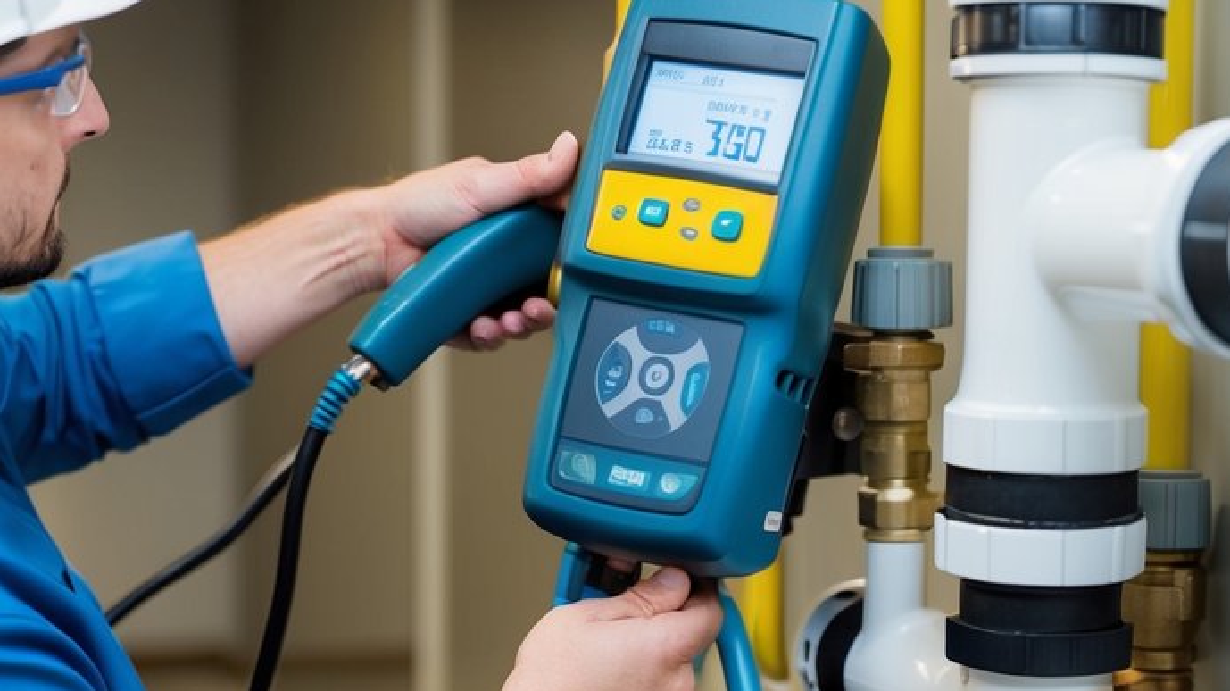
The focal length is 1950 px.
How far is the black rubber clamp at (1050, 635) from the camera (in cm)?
73.0
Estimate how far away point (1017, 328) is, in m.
0.713
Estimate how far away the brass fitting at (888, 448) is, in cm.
89.6
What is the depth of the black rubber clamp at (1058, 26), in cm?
69.4
